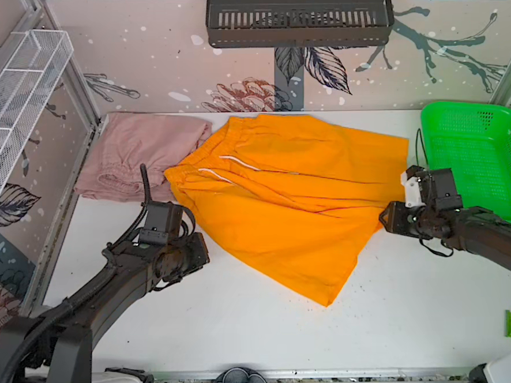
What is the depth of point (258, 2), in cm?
94.0
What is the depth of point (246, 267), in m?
0.930
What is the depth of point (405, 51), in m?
1.116
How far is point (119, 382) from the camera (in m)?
0.599
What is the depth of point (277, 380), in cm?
80.6
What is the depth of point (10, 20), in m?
0.927
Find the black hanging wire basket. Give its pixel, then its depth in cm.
(259, 16), 107.6 cm
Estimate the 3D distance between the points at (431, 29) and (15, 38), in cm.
97.1
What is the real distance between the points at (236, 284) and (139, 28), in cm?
66.8
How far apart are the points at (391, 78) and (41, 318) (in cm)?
102.2
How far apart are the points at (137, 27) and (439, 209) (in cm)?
82.1
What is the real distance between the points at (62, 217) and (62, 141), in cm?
20.4
